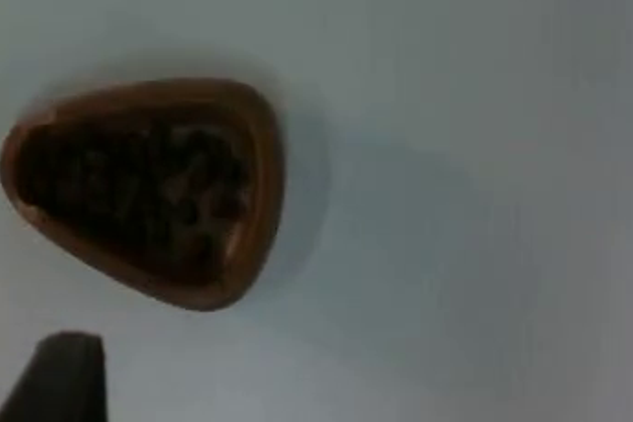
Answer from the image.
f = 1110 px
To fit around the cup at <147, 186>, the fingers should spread 92 millimeters.
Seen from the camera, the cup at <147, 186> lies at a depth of 376 millimeters.
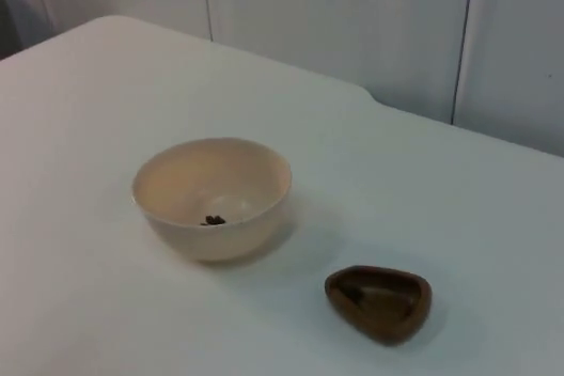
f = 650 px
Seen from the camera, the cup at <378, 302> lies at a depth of 569 millimeters.
